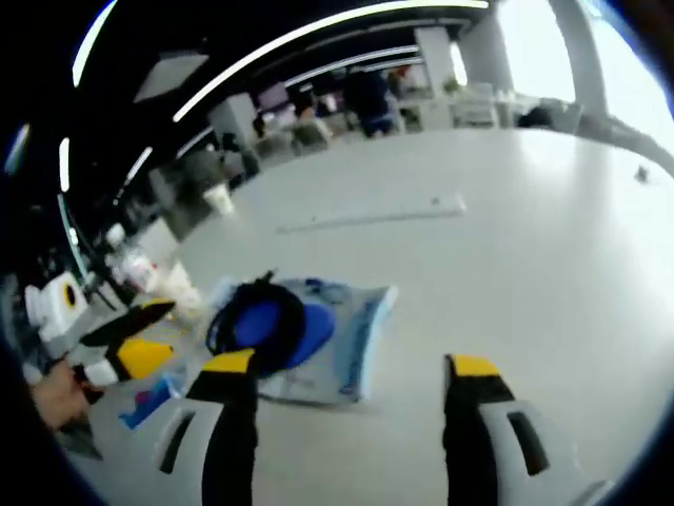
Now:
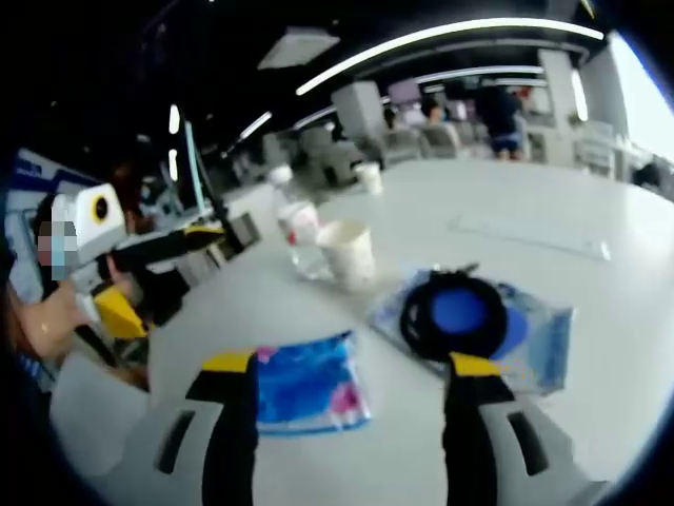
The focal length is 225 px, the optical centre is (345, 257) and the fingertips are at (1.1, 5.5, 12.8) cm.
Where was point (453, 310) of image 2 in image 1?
[255, 322]
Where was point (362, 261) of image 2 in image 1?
[181, 296]
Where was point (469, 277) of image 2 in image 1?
[269, 284]
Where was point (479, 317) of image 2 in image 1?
[274, 324]
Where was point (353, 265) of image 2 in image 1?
[174, 301]
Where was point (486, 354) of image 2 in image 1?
[280, 364]
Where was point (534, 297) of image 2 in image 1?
[342, 287]
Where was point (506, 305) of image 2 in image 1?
[306, 303]
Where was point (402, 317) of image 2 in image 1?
[207, 341]
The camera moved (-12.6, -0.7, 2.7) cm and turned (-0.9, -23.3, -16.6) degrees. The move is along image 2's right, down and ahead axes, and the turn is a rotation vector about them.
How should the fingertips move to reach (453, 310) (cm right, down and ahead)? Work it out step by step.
In image 1: (255, 322)
Lens distortion: too large to triangulate
Depth by eye ≈ 20.4 cm
Right of the camera ≈ 10.8 cm
Down from the camera ≈ 5.3 cm
From the fingertips = (right, down, depth) − fingertips = (10.8, 5.3, 20.4) − (1.1, 5.5, 12.8) = (9.7, -0.2, 7.6) cm
Is that point where the fingertips would close? no
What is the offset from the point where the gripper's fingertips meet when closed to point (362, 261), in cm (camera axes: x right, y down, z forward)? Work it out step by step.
In image 1: (181, 296)
Lens distortion: too large to triangulate
Depth by eye ≈ 26.7 cm
Right of the camera = (x − centre x) × depth ÷ focal length = (362 − 345) × 26.7 ÷ 225 = 2.0 cm
Down from the camera = (y − centre y) × depth ÷ focal length = (261 − 257) × 26.7 ÷ 225 = 0.5 cm
From the fingertips = (right, down, depth) − fingertips = (2.0, 0.5, 26.7) − (1.1, 5.5, 12.8) = (0.9, -5.0, 13.9) cm
Is that point where the fingertips would close? no
